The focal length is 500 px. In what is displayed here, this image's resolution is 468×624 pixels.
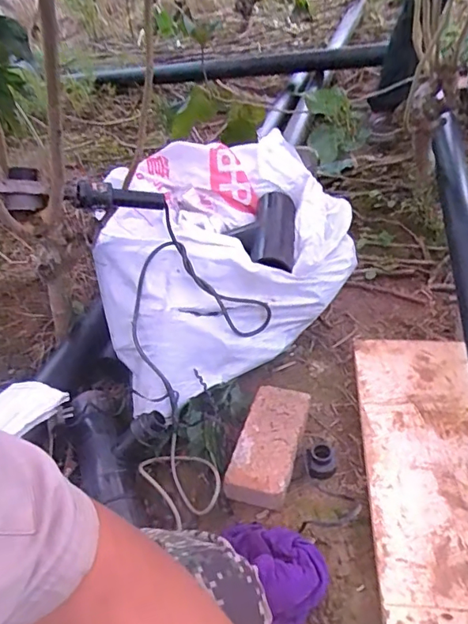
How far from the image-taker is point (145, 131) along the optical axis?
2.362 m

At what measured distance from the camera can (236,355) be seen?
1.006 metres

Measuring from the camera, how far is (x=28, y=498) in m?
0.279

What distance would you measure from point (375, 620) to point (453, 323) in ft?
2.354

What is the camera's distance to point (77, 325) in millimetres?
1165

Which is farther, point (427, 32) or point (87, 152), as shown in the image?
point (87, 152)

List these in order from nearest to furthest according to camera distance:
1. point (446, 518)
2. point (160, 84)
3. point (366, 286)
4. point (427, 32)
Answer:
1. point (446, 518)
2. point (366, 286)
3. point (427, 32)
4. point (160, 84)

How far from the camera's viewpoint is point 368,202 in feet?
5.176

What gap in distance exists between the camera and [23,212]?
33.94 inches

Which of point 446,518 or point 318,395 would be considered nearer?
point 446,518

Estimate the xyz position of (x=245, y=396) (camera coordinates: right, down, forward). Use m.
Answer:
(0.025, 0.183, 1.081)

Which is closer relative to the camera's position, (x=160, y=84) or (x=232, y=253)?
(x=232, y=253)

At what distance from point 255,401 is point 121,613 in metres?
0.733

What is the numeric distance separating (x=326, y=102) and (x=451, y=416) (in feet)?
3.071

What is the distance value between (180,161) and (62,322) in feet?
1.593

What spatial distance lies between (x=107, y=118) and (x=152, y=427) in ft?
6.481

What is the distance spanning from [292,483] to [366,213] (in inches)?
36.53

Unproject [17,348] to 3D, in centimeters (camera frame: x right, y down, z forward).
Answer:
(-54.0, 9.2, 125.0)

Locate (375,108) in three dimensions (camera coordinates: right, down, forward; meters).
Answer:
(0.583, -0.836, 2.055)

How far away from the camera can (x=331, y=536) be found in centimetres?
83.5

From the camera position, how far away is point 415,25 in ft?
5.007

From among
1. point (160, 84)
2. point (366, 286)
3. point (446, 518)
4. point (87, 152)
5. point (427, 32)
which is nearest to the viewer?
point (446, 518)

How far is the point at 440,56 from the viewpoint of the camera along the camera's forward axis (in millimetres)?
1302
